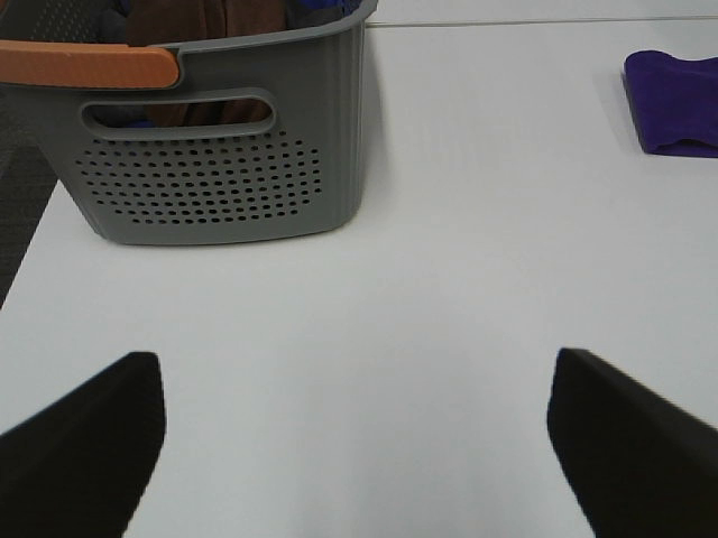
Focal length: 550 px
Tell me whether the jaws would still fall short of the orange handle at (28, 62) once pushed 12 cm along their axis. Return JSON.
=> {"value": true}
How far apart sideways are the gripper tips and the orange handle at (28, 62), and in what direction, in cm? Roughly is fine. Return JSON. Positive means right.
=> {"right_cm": -18}
